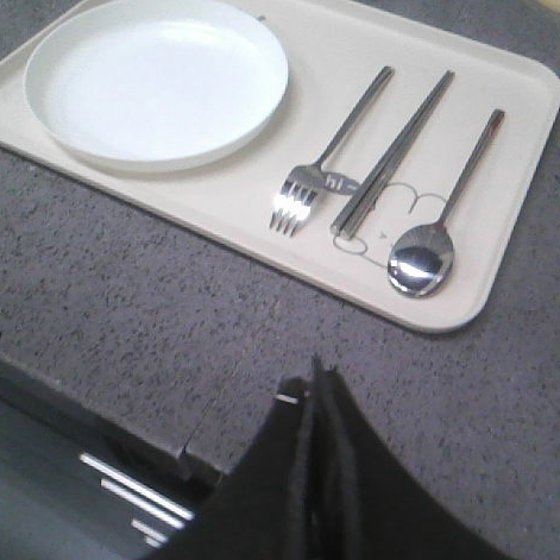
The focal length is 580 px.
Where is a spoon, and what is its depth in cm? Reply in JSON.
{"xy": [420, 262], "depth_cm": 34.3}
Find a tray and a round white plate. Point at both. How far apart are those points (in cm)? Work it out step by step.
Tray: at (338, 39), depth ~ 48.0 cm
Round white plate: at (167, 83), depth ~ 43.3 cm
Offset across the image ~ 13.8 cm
Depth offset = 48.0 - 43.3 = 4.7 cm
Distance = sqrt(offset across the image**2 + depth offset**2) = sqrt(13.8**2 + 4.7**2) = 14.6 cm
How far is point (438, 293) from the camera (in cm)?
34.1
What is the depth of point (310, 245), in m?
0.358
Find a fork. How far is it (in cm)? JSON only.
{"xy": [303, 184], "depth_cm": 37.0}
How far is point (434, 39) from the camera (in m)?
0.479
